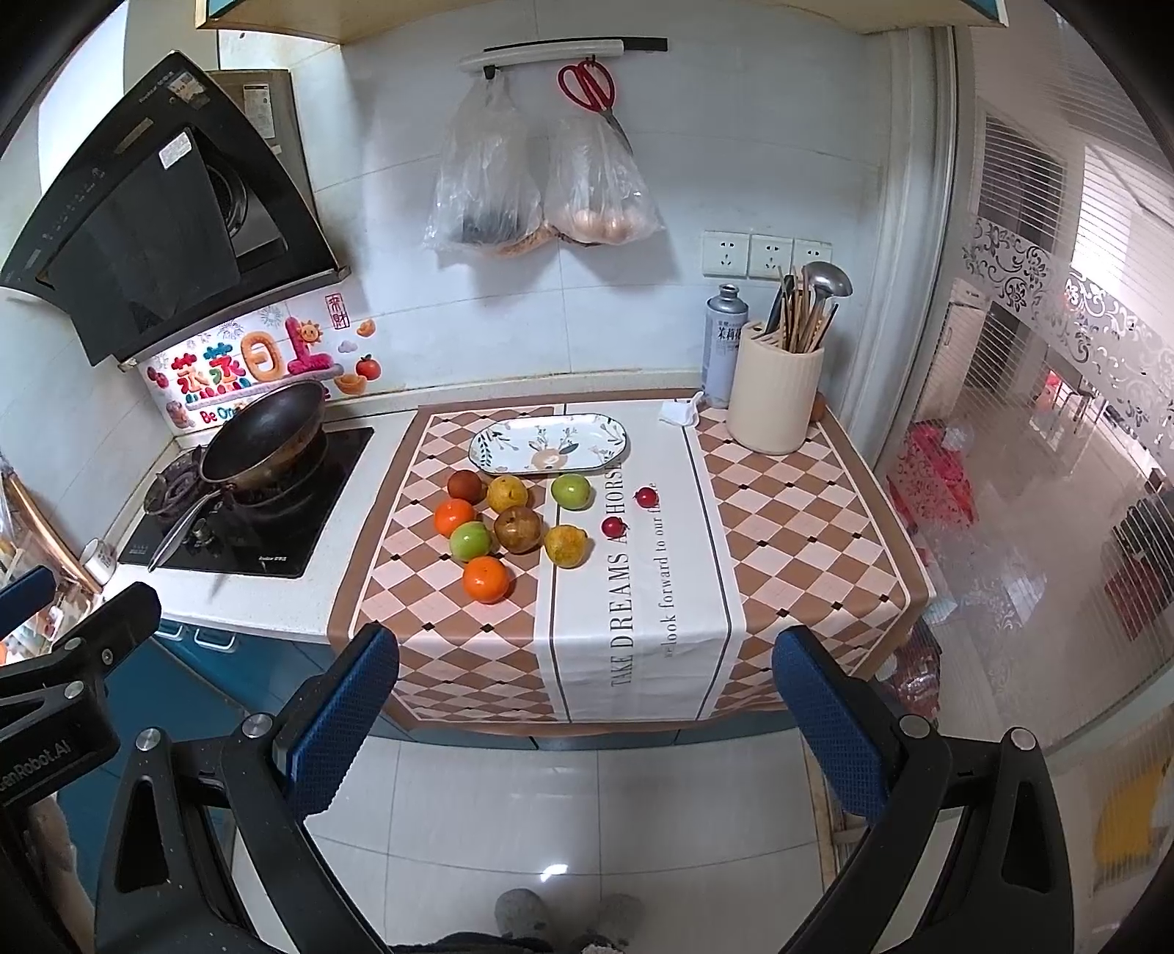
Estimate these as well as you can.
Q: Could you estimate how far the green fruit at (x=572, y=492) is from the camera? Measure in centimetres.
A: 68.1 centimetres
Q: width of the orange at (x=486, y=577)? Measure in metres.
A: 0.065 metres
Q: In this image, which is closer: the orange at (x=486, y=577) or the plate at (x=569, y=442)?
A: the orange
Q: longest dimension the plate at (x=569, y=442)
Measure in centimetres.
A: 28.5 centimetres
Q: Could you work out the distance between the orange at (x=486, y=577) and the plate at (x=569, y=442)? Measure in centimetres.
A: 33.4 centimetres
